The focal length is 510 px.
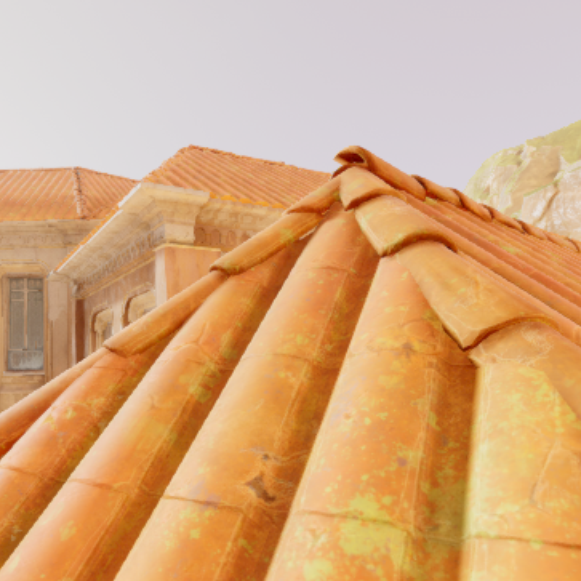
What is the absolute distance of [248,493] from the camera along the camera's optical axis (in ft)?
2.77

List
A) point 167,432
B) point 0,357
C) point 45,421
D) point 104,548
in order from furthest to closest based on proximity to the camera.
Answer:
point 0,357
point 45,421
point 167,432
point 104,548

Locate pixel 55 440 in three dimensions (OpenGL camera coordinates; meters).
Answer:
(-0.56, -0.36, -1.11)

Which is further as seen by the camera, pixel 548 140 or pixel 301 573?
pixel 548 140

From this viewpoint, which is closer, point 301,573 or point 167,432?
point 301,573

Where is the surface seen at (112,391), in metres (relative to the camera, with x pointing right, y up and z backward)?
(-0.46, -0.26, -1.26)

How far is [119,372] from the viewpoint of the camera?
1314 millimetres

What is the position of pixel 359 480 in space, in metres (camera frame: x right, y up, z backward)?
(0.10, -0.30, -0.79)

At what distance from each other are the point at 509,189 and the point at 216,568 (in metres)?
43.9

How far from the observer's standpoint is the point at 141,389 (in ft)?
3.88

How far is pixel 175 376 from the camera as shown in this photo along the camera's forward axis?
1187 millimetres

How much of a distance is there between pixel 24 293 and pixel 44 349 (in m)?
1.66

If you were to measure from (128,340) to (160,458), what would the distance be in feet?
1.57

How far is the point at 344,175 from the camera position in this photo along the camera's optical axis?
1.92m

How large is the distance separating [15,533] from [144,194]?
5.57 meters

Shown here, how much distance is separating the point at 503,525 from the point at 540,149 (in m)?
44.9

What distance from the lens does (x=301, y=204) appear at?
178 centimetres

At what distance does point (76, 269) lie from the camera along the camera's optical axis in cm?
1005

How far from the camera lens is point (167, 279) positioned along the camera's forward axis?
21.4 feet

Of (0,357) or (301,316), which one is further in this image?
(0,357)

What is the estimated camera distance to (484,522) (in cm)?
70

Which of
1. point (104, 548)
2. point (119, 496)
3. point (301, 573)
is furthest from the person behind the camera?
point (119, 496)

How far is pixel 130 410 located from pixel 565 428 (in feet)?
2.73
